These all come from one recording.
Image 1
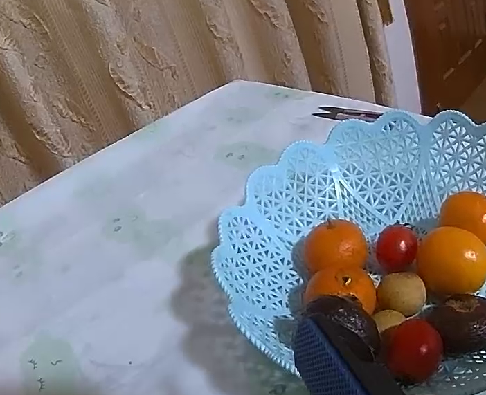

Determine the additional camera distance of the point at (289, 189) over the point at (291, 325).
2.8 inches
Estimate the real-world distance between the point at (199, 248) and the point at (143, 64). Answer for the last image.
22.0 inches
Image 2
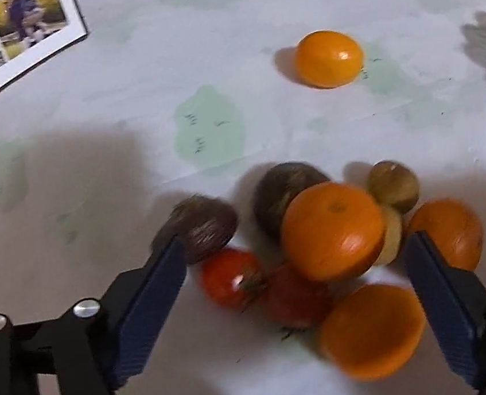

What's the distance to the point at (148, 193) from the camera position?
7.5 inches
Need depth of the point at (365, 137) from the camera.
7.7 inches
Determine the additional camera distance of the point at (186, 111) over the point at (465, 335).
6.0 inches
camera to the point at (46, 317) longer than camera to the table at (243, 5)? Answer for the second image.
Nope
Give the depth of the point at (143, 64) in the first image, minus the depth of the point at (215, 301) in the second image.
24.9 inches
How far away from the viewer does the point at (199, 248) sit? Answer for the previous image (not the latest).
12.9 inches
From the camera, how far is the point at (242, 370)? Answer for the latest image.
5.4 inches
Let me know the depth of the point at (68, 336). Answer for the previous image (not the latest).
10.9 inches
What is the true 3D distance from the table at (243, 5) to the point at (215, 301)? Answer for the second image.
10.1 inches
